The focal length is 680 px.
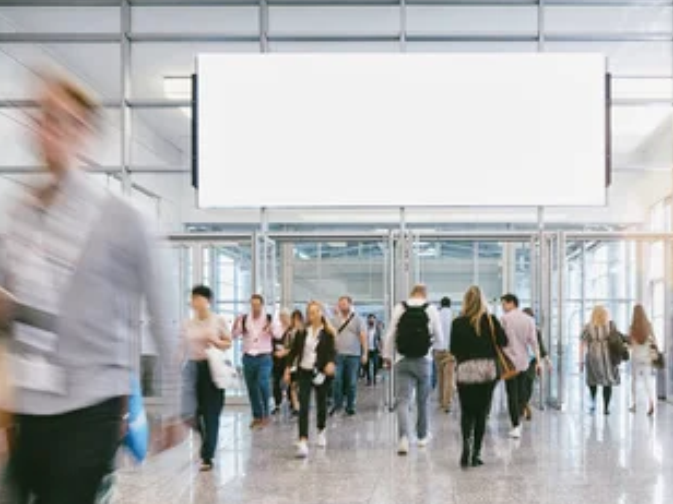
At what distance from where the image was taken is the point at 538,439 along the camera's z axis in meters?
7.58

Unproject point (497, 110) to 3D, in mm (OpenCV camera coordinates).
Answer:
(2820, -2475, 11727)

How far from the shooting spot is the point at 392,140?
472 inches

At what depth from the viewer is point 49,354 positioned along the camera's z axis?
6.60 feet

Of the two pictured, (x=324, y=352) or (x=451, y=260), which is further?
(x=451, y=260)

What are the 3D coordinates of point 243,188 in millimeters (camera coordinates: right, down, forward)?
(-1553, -1088, 12368)

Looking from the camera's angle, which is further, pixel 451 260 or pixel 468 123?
pixel 451 260

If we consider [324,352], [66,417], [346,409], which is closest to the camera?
[66,417]

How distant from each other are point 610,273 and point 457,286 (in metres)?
4.32

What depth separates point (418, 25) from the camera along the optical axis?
12.6 meters

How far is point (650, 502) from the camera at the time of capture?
457 centimetres

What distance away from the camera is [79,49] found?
13.9 meters

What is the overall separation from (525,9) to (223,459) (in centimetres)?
944

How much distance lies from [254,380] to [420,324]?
3479 mm

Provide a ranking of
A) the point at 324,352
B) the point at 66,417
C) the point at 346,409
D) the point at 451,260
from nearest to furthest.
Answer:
the point at 66,417 → the point at 324,352 → the point at 346,409 → the point at 451,260

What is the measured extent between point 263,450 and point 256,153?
6236 millimetres

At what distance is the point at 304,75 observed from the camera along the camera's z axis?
12374 millimetres

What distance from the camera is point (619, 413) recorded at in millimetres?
9956

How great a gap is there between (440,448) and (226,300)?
8.41 metres

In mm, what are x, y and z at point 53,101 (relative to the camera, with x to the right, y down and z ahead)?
(-806, -435, 2166)

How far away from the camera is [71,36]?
13.4 metres

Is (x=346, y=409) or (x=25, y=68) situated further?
(x=25, y=68)

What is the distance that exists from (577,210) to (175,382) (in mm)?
11619
